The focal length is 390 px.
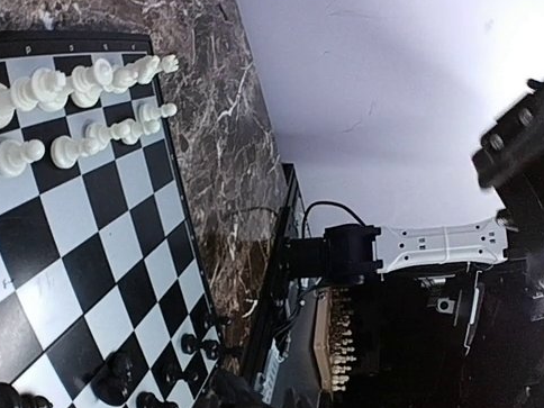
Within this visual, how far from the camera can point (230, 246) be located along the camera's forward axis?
0.414 m

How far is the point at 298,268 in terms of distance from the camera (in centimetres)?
57.6

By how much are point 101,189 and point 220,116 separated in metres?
0.244

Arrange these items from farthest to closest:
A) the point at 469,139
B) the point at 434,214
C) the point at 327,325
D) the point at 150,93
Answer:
the point at 327,325, the point at 434,214, the point at 469,139, the point at 150,93

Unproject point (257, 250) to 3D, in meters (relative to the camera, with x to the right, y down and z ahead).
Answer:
(-0.018, 0.060, 0.498)

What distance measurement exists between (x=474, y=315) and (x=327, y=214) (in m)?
0.410

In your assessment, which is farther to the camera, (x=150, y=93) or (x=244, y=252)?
(x=244, y=252)

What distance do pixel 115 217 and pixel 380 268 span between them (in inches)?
15.74

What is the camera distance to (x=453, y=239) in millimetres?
496

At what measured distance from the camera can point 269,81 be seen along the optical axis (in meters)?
0.650

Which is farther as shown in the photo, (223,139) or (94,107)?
(223,139)

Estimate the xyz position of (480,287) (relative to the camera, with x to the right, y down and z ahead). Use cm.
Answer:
(47.2, 18.4, 77.2)

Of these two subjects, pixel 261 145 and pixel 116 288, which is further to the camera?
pixel 261 145

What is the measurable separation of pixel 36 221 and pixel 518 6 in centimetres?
70.1

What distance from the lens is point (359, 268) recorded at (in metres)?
0.524

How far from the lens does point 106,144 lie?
0.191 metres

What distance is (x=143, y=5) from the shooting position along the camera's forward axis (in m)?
0.274

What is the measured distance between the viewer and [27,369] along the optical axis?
0.432ft

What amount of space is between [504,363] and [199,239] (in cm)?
433.3

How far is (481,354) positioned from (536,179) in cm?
421.4

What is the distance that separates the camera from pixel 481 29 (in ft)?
1.741

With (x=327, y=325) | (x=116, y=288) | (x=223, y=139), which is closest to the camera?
(x=116, y=288)

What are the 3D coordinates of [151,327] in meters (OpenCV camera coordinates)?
(-0.076, 0.078, 0.227)
